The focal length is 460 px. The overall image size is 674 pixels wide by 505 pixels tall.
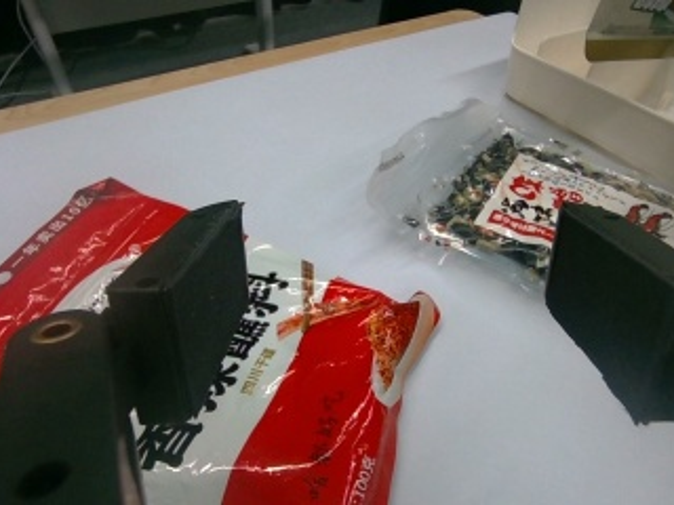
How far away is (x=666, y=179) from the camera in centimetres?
33.3

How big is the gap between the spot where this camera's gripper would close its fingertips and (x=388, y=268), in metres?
0.169

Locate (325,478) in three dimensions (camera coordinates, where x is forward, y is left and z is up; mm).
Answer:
(171, 4, -85)

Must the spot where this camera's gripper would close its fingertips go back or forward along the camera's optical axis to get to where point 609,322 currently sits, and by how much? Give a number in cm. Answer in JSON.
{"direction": "back", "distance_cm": 2.3}

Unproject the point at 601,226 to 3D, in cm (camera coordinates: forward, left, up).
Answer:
(9.0, -5.4, 0.5)

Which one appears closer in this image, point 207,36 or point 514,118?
point 514,118

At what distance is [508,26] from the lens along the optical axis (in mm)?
581

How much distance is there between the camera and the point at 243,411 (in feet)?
0.645

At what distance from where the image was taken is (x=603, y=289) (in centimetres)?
8.6

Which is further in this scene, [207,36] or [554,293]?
[207,36]

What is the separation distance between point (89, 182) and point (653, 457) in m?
0.363

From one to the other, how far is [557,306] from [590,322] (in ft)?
0.040

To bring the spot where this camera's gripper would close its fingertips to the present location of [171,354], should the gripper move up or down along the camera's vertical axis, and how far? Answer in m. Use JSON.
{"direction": "down", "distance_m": 0.021}

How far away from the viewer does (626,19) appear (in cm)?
26.2

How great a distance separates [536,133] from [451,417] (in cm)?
26.0

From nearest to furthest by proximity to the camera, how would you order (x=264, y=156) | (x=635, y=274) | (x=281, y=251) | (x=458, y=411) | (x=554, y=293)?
(x=635, y=274), (x=554, y=293), (x=458, y=411), (x=281, y=251), (x=264, y=156)

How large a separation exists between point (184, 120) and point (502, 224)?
0.854 feet

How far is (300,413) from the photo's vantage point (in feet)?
0.628

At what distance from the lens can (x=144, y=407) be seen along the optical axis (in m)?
0.080

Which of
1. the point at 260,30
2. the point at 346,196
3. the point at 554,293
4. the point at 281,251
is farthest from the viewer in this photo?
the point at 260,30

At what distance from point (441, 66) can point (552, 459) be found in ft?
1.333

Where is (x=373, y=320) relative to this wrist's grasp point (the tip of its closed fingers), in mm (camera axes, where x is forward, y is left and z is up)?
(116, -6, -38)

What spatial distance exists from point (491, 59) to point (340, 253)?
1.157ft

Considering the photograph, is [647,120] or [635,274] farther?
[647,120]

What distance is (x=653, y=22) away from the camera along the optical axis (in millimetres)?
258

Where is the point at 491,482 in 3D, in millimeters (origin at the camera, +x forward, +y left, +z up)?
(190, -66, -99)

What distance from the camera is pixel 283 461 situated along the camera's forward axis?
0.579 ft
